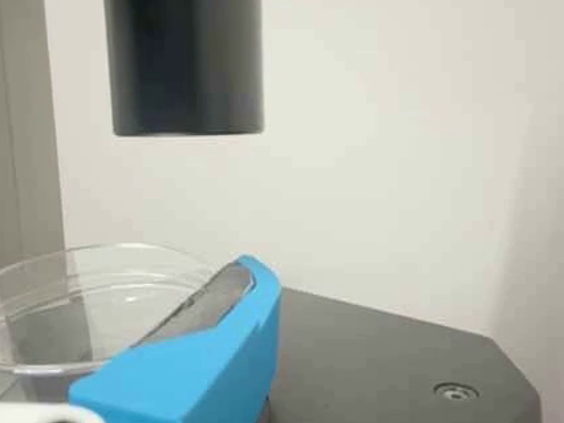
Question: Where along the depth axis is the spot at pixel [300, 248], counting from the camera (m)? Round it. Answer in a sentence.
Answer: The camera depth at the spot at pixel [300, 248] is 0.50 meters.

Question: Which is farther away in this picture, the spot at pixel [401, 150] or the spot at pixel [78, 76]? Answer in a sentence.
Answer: Of the pair the spot at pixel [401, 150] and the spot at pixel [78, 76], the one farther out is the spot at pixel [78, 76].

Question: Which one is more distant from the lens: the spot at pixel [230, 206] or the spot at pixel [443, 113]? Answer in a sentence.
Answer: Given the spot at pixel [230, 206] and the spot at pixel [443, 113], the farther one from the lens is the spot at pixel [230, 206].

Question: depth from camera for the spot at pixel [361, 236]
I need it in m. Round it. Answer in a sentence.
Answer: Measured from the camera, the spot at pixel [361, 236] is 0.47 meters away.

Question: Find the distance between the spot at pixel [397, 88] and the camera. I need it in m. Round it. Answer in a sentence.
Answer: In this image, the depth of the spot at pixel [397, 88] is roughly 0.43 meters.

